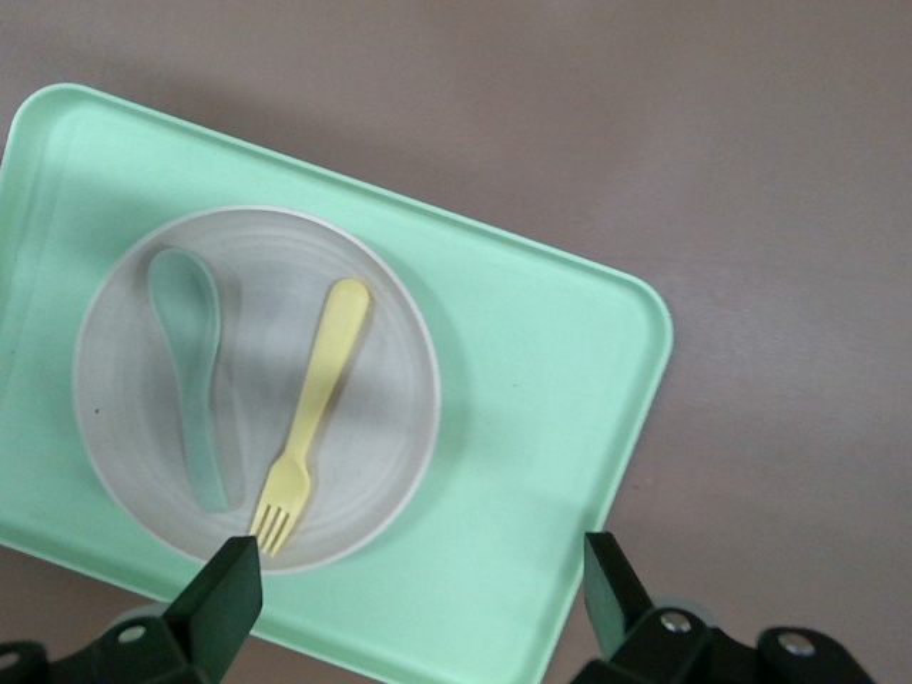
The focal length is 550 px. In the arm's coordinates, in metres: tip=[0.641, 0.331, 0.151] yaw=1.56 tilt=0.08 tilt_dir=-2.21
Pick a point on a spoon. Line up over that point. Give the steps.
Spoon: at (178, 278)
Going straight down, the gripper lands at: (455, 432)
Offset right in the picture ≈ -0.143 m
Offset up in the picture ≈ 0.088 m
Picture right, in the arm's axes = (cos(yaw), sin(yaw)) = (cos(1.56), sin(1.56)) = (0.011, 1.000)
Picture up, in the arm's axes = (-sin(yaw), cos(yaw)) = (-1.000, 0.011)
Move = offset right * picture right + offset up * picture up = -0.143 * (0.011, 1.000) + 0.088 * (-1.000, 0.011) = (-0.090, -0.142) m
Target = tip + move = (0.641, 0.331) + (-0.090, -0.142) = (0.551, 0.189) m
Length of the move = sqrt((-0.090)^2 + (-0.142)^2) = 0.168 m
Lined up to begin with (within 0.02 m)? 0.168 >= 0.02, so no
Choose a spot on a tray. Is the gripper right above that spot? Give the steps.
Tray: at (552, 342)
Going straight down, the gripper lands at: (455, 432)
Offset right in the picture ≈ 0.054 m
Offset up in the picture ≈ 0.050 m
Picture right, in the arm's axes = (cos(yaw), sin(yaw)) = (cos(1.56), sin(1.56)) = (0.011, 1.000)
Picture up, in the arm's axes = (-sin(yaw), cos(yaw)) = (-1.000, 0.011)
Move = offset right * picture right + offset up * picture up = 0.054 * (0.011, 1.000) + 0.050 * (-1.000, 0.011) = (-0.049, 0.055) m
Target = tip + move = (0.641, 0.331) + (-0.049, 0.055) = (0.592, 0.386) m
Length of the move = sqrt((-0.049)^2 + 0.055^2) = 0.074 m
Lined up (within 0.02 m)? 0.074 >= 0.02, so no
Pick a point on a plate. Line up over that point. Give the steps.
Plate: at (274, 257)
Going straight down, the gripper lands at: (455, 432)
Offset right in the picture ≈ -0.096 m
Offset up in the picture ≈ 0.099 m
Picture right, in the arm's axes = (cos(yaw), sin(yaw)) = (cos(1.56), sin(1.56)) = (0.011, 1.000)
Picture up, in the arm's axes = (-sin(yaw), cos(yaw)) = (-1.000, 0.011)
Move = offset right * picture right + offset up * picture up = -0.096 * (0.011, 1.000) + 0.099 * (-1.000, 0.011) = (-0.100, -0.095) m
Target = tip + move = (0.641, 0.331) + (-0.100, -0.095) = (0.541, 0.236) m
Length of the move = sqrt((-0.100)^2 + (-0.095)^2) = 0.138 m
Lined up to begin with (within 0.02 m)? 0.138 >= 0.02, so no
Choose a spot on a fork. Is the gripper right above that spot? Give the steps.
Fork: at (287, 490)
Going straight down, the gripper lands at: (455, 432)
Offset right in the picture ≈ -0.095 m
Offset up in the picture ≈ -0.031 m
Picture right, in the arm's axes = (cos(yaw), sin(yaw)) = (cos(1.56), sin(1.56)) = (0.011, 1.000)
Picture up, in the arm's axes = (-sin(yaw), cos(yaw)) = (-1.000, 0.011)
Move = offset right * picture right + offset up * picture up = -0.095 * (0.011, 1.000) + (-0.031) * (-1.000, 0.011) = (0.030, -0.095) m
Target = tip + move = (0.641, 0.331) + (0.030, -0.095) = (0.671, 0.236) m
Length of the move = sqrt(0.030^2 + (-0.095)^2) = 0.100 m
Lined up (within 0.02 m)? 0.100 >= 0.02, so no
